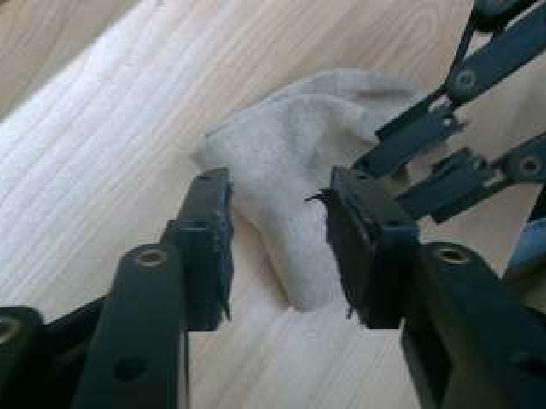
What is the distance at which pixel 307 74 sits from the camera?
0.664ft

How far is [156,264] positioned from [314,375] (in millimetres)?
122

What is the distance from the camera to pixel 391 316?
8.3 cm

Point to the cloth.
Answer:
(294, 154)

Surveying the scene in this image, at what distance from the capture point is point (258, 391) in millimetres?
158

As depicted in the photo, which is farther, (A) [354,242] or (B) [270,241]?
(B) [270,241]

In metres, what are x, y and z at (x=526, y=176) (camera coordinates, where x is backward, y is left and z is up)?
(-0.106, -0.071, 0.008)

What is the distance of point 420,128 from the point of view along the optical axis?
0.372 ft

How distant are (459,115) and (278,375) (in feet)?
0.587

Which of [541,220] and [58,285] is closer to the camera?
[58,285]

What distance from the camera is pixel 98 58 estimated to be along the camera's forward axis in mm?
172

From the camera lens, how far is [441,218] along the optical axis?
0.119m

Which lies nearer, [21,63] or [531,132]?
[21,63]

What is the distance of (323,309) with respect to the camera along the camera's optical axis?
6.86 inches

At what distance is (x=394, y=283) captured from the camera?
0.080 metres

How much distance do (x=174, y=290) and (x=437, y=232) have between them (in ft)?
0.569

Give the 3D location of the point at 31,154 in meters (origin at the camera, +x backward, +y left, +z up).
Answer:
(-0.154, 0.105, 0.022)

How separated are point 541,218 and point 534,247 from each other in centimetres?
2.9
